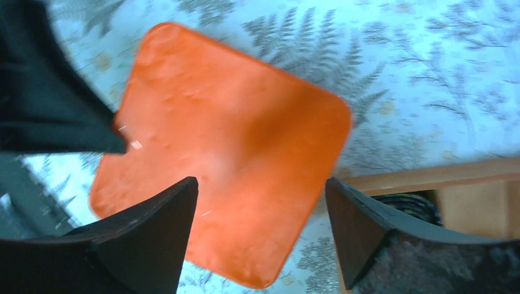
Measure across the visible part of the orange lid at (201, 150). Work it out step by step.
Real size ≈ 18.4 cm
Edges: (117, 113), (316, 202)
Size in the image = √((316 - 117)² + (202 - 113)²) = 218 px
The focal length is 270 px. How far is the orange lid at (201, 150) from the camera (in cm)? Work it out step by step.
Depth = focal length × real size / size in the image = 270 × 18.4 / 218 = 22.8 cm
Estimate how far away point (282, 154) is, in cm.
21.9
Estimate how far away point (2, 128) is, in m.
0.178
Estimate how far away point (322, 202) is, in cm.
28.6
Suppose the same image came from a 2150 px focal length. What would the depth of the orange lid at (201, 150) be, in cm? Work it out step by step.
Depth = focal length × real size / size in the image = 2150 × 18.4 / 218 = 181.5 cm
